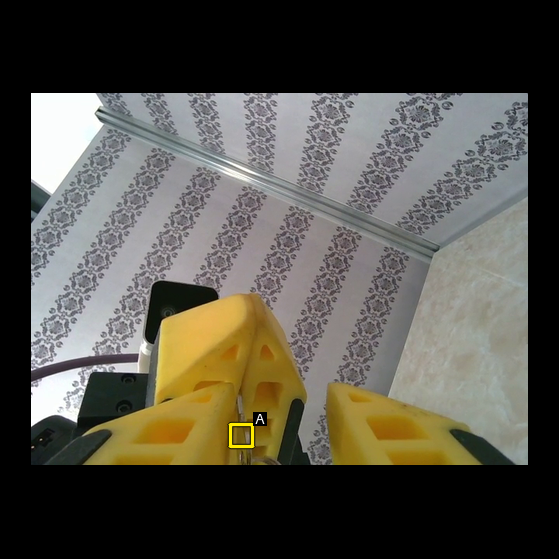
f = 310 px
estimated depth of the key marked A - 10.1 centimeters
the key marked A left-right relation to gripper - left
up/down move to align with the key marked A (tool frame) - 1.8 centimeters down
